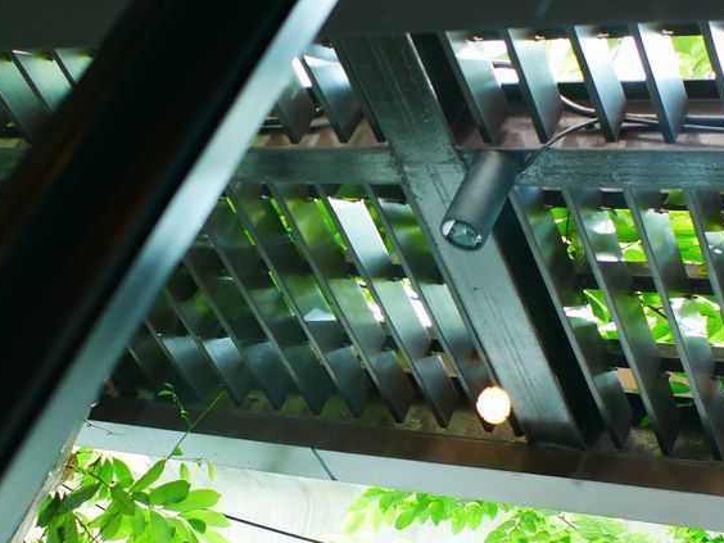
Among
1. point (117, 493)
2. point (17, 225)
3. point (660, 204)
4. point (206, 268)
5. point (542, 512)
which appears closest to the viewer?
point (17, 225)

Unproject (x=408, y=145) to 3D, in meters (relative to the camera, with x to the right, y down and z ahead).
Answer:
(0.08, -0.21, 2.10)

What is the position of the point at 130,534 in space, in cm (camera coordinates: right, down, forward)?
(-32, 36, 169)

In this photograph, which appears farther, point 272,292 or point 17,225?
point 272,292

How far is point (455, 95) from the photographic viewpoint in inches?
82.2

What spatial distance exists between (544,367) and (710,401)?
0.31 m

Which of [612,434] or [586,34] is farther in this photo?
[612,434]

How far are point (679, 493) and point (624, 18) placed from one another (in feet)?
4.80

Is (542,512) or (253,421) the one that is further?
(542,512)

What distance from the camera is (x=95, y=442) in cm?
298

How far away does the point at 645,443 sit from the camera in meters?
2.53

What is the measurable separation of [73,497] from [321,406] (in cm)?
119

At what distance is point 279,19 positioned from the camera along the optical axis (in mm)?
267

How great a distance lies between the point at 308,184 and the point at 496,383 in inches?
23.5

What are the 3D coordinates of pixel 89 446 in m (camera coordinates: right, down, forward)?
(-0.66, 0.42, 2.97)

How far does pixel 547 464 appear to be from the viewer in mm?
2570

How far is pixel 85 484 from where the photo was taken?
170cm

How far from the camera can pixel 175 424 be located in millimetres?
2963

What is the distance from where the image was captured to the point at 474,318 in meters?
2.36

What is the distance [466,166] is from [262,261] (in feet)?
2.08

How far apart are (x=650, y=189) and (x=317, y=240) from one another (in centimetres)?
69

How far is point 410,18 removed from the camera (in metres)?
1.32

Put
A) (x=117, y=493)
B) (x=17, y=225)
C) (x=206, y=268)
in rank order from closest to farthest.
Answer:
(x=17, y=225) < (x=117, y=493) < (x=206, y=268)
